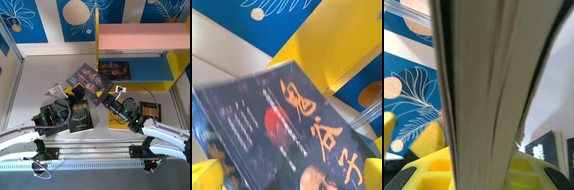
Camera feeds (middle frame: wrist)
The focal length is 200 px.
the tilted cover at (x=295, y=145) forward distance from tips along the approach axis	6 cm.
